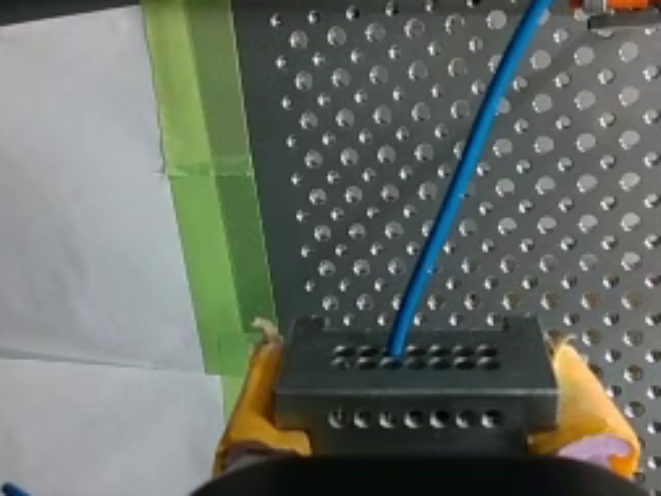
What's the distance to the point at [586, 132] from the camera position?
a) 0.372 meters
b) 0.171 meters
a)
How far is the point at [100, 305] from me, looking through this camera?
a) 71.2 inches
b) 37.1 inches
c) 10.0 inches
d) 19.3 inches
d)
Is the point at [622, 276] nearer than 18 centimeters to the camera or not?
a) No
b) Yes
a)
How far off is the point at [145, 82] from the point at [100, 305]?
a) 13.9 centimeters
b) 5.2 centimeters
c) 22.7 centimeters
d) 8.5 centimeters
a)
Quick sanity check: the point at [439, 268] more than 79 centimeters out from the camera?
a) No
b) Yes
a)
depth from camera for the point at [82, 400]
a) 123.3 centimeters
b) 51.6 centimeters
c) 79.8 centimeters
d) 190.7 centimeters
b)
